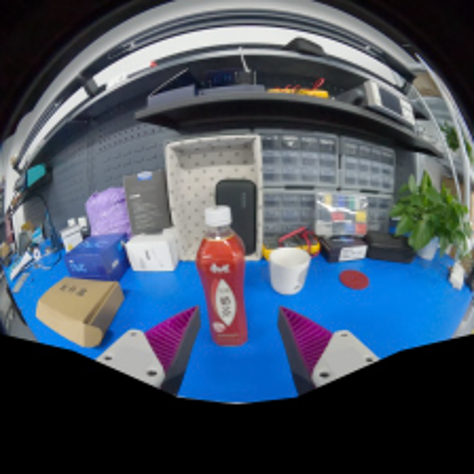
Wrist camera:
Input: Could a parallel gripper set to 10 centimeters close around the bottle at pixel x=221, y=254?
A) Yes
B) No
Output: A
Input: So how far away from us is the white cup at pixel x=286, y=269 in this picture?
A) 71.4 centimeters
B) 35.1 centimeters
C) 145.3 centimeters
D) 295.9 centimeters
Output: B
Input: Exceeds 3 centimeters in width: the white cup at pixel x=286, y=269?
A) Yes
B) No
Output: A
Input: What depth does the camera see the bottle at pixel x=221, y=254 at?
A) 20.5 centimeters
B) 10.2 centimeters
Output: A
